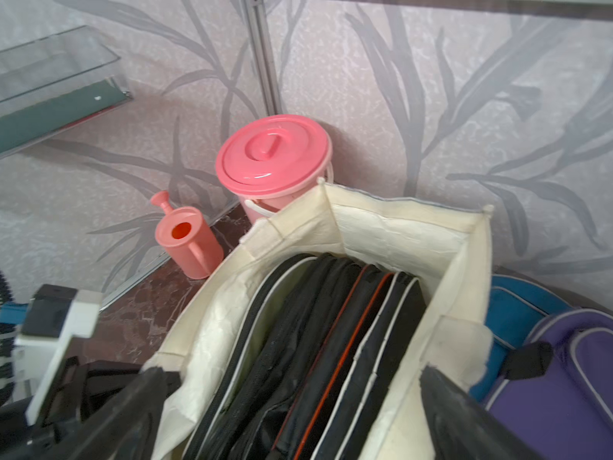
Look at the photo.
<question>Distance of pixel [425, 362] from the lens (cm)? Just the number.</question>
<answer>19.0</answer>
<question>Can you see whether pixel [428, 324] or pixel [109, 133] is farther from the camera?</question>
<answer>pixel [109, 133]</answer>
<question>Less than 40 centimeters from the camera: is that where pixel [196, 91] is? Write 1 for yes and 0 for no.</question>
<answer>0</answer>
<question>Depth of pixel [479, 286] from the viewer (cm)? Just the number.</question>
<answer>20.1</answer>
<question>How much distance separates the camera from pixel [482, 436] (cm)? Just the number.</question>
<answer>6.8</answer>
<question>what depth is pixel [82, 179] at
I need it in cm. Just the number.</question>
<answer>46.6</answer>
